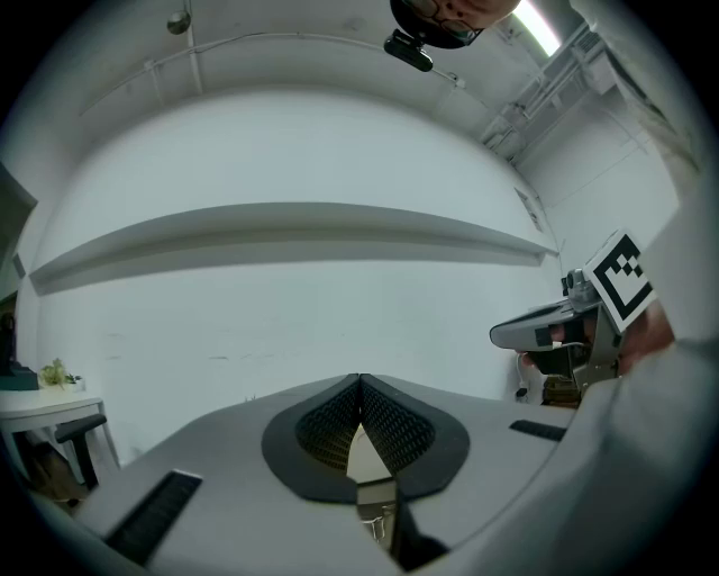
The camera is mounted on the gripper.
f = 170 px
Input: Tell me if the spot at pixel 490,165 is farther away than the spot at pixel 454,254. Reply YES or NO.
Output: YES
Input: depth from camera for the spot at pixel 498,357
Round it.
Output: Its depth is about 81 cm.
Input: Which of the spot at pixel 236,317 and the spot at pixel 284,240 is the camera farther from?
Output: The spot at pixel 284,240 is farther.
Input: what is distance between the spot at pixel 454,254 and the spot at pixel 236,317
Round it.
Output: About 112 cm.
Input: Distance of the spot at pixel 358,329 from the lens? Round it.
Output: It's 65 cm away.
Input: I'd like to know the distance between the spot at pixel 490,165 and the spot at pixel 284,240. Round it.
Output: About 212 cm apart.
